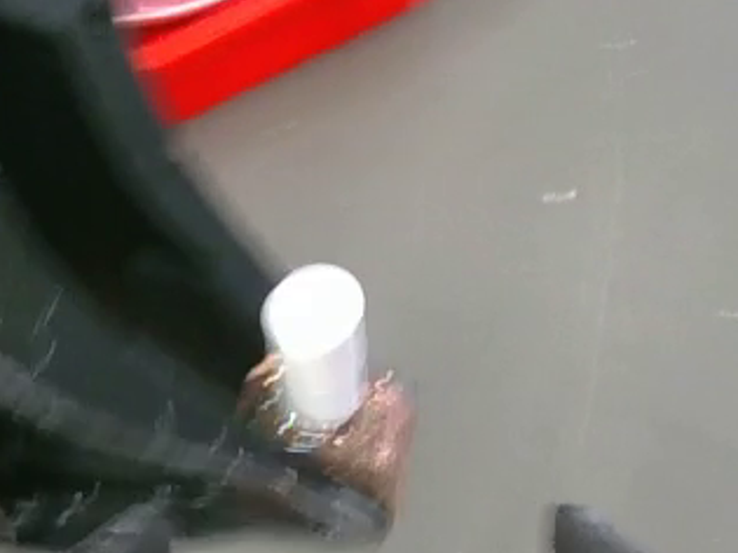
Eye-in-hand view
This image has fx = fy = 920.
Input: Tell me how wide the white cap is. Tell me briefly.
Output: The white cap: about 16 mm.
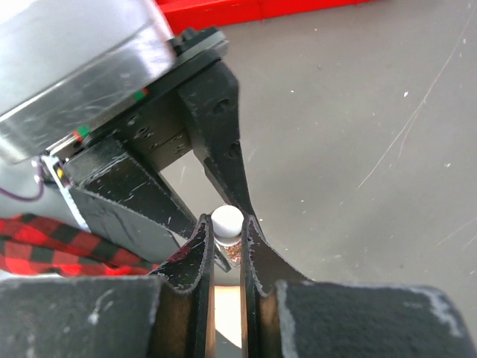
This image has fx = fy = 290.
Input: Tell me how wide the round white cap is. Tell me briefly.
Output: The round white cap: about 14 mm.
